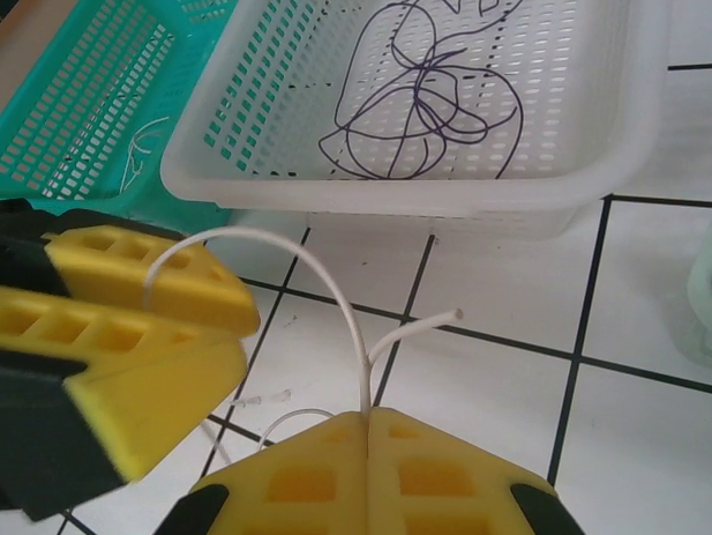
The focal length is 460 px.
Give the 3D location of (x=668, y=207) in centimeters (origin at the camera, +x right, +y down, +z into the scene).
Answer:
(17.5, -3.3, 25.1)

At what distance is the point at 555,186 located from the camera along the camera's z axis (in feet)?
0.556

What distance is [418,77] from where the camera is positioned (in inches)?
14.49

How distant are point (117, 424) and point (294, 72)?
1.056 feet

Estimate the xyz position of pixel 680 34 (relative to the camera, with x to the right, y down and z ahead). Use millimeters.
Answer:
(213, -153, 296)

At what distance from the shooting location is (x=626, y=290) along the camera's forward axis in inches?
9.52

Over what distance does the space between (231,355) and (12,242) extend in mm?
74

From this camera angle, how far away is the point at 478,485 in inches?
2.49

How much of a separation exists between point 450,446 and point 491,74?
0.329 metres

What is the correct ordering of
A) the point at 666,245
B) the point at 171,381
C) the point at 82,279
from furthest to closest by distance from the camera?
the point at 666,245 → the point at 82,279 → the point at 171,381

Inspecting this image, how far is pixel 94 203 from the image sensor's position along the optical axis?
0.303 m

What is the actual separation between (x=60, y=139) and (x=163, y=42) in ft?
0.583

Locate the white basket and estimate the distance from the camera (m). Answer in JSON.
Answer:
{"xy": [392, 200], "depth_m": 0.199}

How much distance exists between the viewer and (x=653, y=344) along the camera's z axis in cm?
22.6

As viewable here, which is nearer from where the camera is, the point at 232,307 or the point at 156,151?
the point at 232,307

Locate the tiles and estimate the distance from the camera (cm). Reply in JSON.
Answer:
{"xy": [485, 287], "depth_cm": 27.5}

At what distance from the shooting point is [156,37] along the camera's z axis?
540 millimetres

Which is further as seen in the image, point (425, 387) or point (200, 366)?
point (425, 387)

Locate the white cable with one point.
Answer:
(364,368)

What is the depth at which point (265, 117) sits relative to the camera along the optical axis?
339 millimetres
